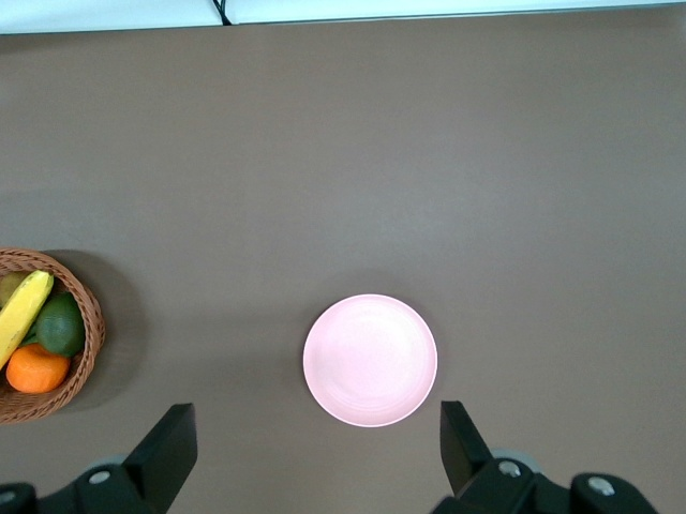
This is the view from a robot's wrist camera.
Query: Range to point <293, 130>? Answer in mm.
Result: Point <293, 130> has a depth from the camera of 630 mm.
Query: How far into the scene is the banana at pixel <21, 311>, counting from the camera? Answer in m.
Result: From where the picture was taken, the banana at pixel <21, 311> is about 0.550 m away.
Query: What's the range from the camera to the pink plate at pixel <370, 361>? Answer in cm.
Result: Measured from the camera, the pink plate at pixel <370, 361> is 62.6 cm away.
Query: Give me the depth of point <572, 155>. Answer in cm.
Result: Relative to the camera, point <572, 155> sits at a depth of 62.5 cm.
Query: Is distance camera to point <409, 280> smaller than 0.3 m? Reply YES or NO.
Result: NO
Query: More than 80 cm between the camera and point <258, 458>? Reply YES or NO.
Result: NO
